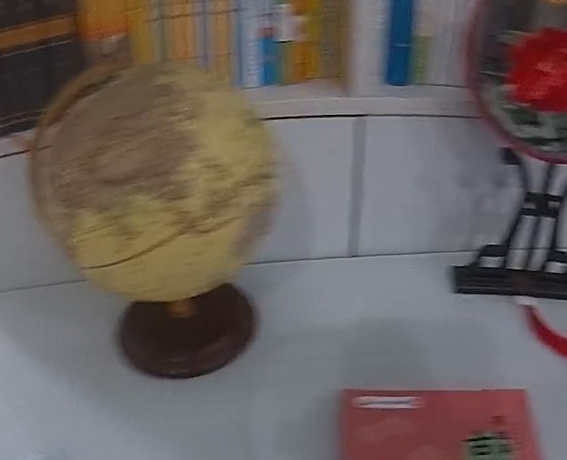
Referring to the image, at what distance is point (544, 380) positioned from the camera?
0.437 metres

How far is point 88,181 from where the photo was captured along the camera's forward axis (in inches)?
13.04

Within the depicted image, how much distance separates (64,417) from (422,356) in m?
0.331

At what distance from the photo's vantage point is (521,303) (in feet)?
1.714

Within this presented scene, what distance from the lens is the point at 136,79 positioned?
1.170 ft

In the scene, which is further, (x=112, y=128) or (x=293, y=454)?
(x=293, y=454)

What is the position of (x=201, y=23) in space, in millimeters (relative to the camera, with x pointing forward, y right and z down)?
(494, -80, -207)

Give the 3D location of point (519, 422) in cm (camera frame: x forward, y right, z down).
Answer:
(39.2, 19.9, 15.4)

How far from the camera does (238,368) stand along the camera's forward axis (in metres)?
0.464

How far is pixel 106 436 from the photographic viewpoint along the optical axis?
401mm

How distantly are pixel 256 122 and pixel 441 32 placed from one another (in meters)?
0.258

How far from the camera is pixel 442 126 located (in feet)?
1.724

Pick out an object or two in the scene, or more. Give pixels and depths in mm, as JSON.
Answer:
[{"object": "black stand", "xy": [520, 280], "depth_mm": 539}, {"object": "yellow globe", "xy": [156, 191], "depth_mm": 330}]

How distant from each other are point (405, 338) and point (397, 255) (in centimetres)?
13.9

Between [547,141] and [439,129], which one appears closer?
[547,141]

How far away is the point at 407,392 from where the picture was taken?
426mm

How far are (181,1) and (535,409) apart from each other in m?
0.499

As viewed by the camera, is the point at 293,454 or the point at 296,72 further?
the point at 296,72
